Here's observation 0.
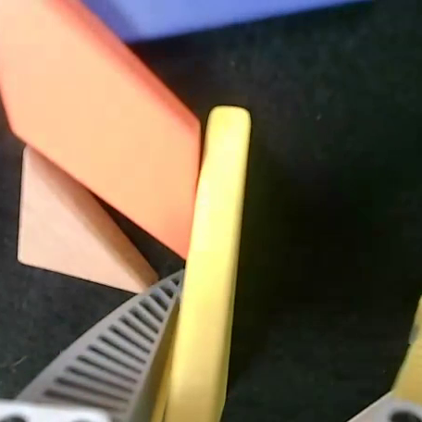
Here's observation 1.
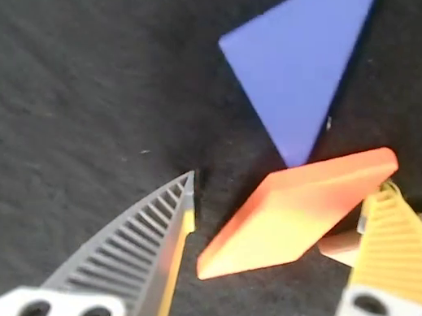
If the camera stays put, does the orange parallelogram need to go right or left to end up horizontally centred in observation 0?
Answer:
right
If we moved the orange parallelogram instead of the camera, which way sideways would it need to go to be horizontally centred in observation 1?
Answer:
left
